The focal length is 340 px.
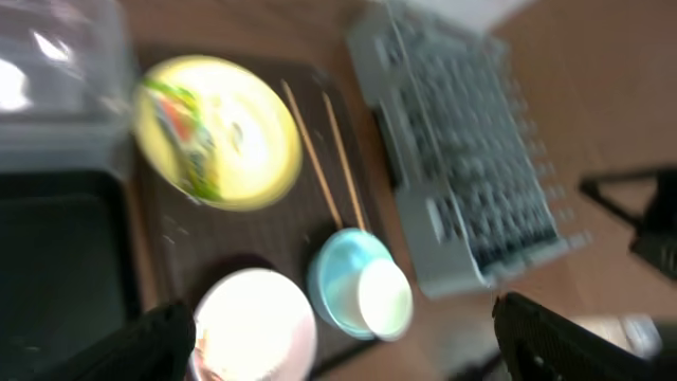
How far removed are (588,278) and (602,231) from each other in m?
0.13

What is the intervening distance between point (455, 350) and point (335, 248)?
0.938 ft

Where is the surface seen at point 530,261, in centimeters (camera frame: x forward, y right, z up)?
(55.1, 30.5, -11.4)

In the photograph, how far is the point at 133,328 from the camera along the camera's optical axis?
73 millimetres

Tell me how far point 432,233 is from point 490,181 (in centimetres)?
25.6

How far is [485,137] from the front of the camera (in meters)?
0.70

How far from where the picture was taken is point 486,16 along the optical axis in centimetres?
89.8

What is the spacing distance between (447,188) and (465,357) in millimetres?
275

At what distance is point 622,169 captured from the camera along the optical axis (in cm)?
75.9

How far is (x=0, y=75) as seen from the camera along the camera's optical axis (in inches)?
11.38

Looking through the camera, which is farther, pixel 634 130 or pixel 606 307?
pixel 606 307

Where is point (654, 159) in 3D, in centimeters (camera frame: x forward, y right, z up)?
(71.7, 66.0, 6.7)

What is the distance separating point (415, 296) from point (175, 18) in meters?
0.50

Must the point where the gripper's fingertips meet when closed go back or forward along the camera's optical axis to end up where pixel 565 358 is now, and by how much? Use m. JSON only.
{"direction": "back", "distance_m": 0.031}

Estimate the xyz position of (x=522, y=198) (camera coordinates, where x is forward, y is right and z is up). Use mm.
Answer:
(756, 400, -16)

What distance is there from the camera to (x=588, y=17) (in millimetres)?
776

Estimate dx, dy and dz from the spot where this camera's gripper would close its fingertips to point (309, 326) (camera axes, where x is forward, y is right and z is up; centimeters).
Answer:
(25.4, -3.1, -10.4)

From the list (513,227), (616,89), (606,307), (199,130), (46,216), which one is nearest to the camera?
(46,216)

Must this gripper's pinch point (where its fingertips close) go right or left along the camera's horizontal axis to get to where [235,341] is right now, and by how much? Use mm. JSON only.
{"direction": "left", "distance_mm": 103}

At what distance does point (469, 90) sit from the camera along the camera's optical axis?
697 millimetres

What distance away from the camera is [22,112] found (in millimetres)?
294

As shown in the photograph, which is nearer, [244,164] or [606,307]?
[244,164]

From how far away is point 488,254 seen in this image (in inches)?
24.58

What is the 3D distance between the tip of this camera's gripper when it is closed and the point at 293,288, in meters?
0.27

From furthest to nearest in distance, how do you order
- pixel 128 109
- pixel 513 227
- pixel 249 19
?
1. pixel 513 227
2. pixel 249 19
3. pixel 128 109

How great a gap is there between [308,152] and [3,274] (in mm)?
324

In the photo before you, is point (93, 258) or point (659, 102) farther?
point (659, 102)
